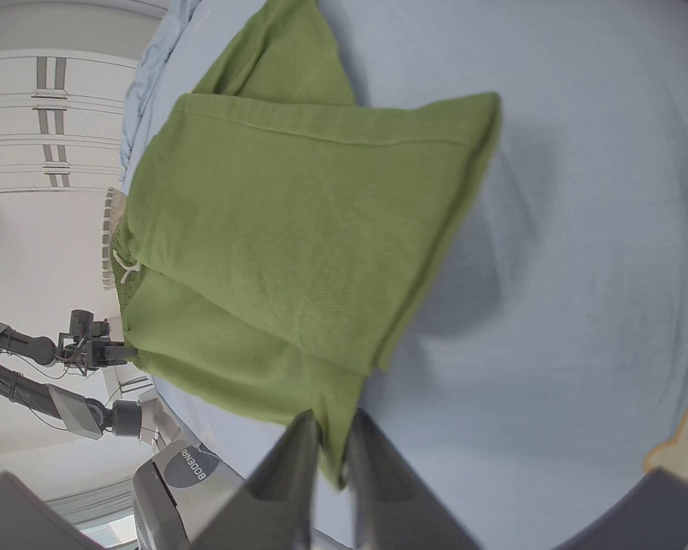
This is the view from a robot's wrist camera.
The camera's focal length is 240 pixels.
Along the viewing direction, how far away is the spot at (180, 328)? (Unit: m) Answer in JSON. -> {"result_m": 0.154}
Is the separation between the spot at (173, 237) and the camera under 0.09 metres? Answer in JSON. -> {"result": false}
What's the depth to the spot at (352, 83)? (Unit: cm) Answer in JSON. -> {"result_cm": 8.4}
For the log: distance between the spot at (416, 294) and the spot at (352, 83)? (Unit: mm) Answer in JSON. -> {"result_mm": 89}
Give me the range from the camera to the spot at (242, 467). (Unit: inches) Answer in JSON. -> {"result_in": 6.3}
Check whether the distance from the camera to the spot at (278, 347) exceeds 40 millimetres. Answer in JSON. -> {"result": true}
